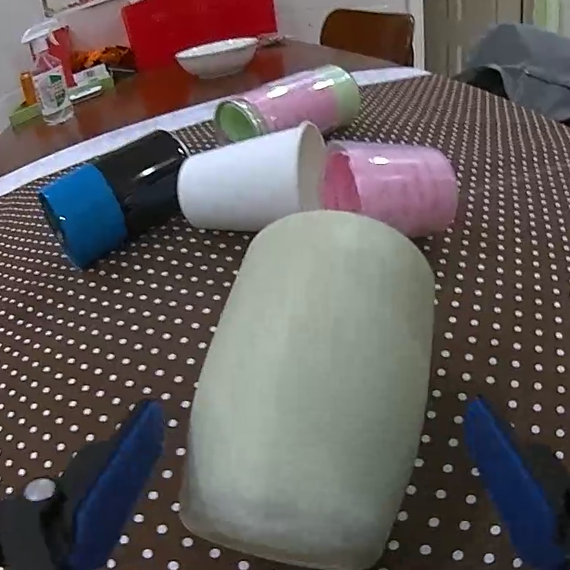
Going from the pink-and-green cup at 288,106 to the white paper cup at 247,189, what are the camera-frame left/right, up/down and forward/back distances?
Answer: left 1.9 cm / down 9.8 cm / back 9.6 cm
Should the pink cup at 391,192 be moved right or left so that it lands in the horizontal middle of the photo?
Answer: left
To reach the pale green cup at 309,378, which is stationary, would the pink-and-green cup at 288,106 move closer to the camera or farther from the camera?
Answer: closer
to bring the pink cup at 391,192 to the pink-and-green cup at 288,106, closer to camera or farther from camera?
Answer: farther
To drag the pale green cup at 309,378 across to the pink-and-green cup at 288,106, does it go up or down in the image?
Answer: up
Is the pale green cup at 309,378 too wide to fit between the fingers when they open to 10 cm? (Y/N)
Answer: N
